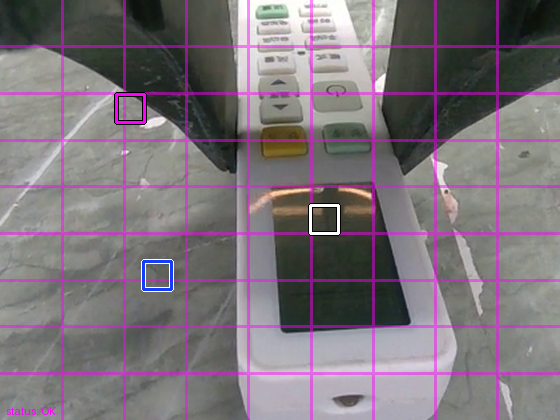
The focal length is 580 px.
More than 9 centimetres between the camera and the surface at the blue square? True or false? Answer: True
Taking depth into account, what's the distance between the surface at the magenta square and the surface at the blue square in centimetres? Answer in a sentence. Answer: The real-world distance between the surface at the magenta square and the surface at the blue square is approximately 7.5 centimetres.
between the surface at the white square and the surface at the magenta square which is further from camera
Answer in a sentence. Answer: Of the surface at the white square and the surface at the magenta square, the one sitting further away is the surface at the magenta square.
